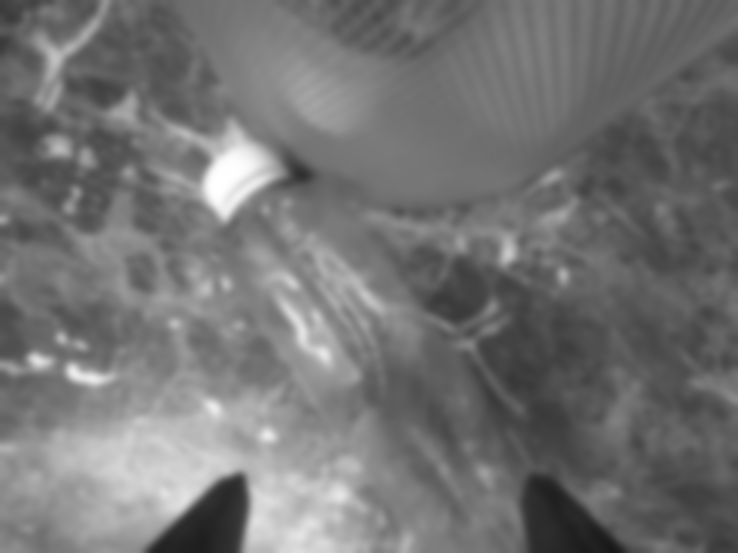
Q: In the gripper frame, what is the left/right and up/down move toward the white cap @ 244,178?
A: 4.9 centimeters to the left and 6.8 centimeters up in the gripper's frame.
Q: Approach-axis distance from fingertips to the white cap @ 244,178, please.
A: The white cap @ 244,178 is 7.0 centimeters ahead.
